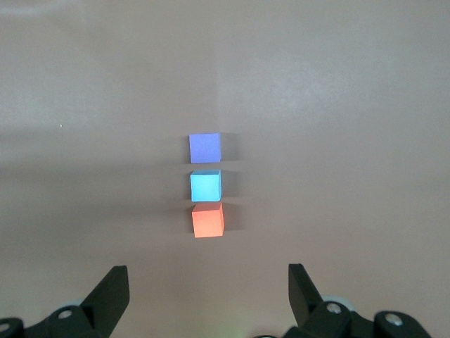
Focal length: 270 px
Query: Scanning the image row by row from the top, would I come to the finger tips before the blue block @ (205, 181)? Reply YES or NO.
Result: NO
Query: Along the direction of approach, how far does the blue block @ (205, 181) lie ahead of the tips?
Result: 42.4 centimeters
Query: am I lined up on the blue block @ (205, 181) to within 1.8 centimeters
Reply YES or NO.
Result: NO
